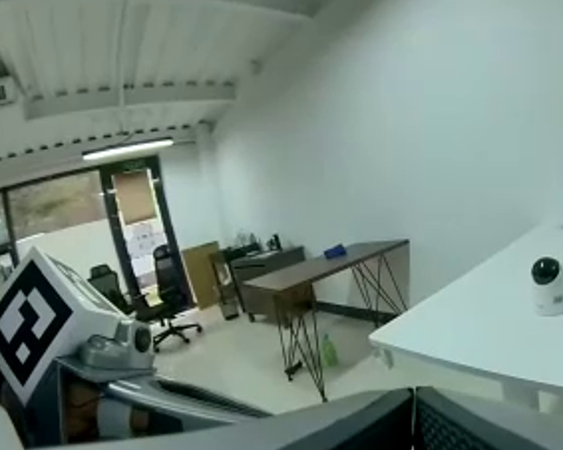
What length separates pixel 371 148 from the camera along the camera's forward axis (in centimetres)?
205.0

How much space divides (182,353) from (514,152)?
3523 millimetres

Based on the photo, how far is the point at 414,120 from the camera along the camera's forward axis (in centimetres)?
166.9

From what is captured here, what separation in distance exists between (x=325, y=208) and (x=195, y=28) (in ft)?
6.599

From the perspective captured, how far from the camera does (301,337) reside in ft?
8.627

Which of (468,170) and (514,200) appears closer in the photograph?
(514,200)

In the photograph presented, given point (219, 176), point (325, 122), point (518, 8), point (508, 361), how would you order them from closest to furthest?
point (508, 361) → point (518, 8) → point (325, 122) → point (219, 176)

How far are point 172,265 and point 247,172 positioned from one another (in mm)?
1499

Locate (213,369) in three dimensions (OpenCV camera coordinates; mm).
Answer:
(-652, 1222, 2650)

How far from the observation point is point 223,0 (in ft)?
6.857

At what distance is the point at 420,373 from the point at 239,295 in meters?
2.623

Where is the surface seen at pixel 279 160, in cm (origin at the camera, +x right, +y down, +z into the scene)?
(-3.5, -66.0, 322.8)

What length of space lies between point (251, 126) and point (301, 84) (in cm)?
114.0

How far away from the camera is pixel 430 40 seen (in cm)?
144.8

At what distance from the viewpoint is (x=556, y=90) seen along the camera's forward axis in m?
0.901

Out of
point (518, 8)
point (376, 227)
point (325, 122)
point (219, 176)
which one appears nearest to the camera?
point (518, 8)

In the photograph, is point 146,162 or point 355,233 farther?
point 146,162

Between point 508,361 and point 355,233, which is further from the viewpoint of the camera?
point 355,233

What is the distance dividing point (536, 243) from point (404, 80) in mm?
1302

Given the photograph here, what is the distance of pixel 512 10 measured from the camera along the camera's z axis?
0.992 metres

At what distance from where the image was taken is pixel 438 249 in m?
1.697

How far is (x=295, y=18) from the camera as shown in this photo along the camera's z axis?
2390 millimetres

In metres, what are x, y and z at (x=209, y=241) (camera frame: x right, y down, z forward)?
(-1.171, 0.268, 5.282)
